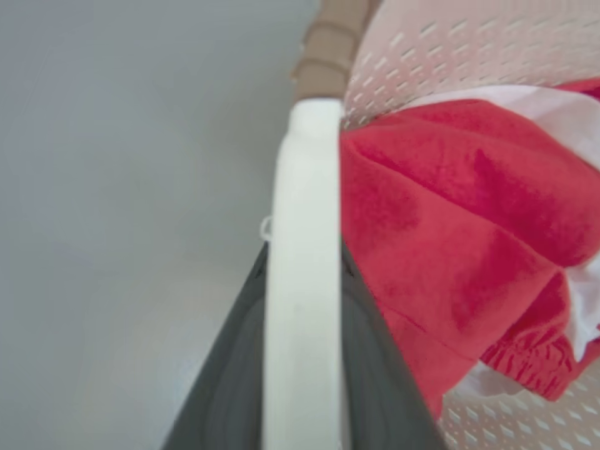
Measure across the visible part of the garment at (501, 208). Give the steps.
Physical span ~ 14.4 cm
Opposite edges: (485, 88), (525, 385)
Apparent span = sqrt((525 - 485)**2 + (385 - 88)**2) = 300 px
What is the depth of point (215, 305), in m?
0.188
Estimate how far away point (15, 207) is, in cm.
16.8
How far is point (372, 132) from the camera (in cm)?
12.6
